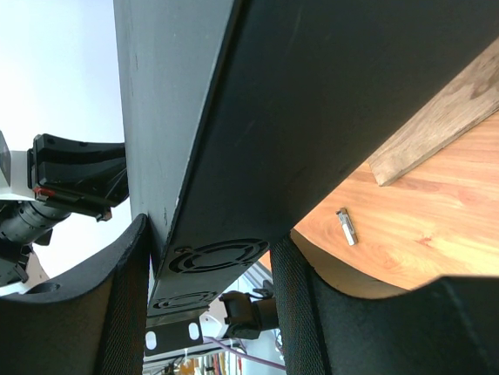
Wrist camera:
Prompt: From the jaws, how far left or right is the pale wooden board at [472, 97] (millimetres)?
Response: 231mm right, more or less.

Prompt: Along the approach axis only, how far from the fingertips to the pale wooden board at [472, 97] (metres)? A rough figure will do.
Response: That'd be 0.17m.

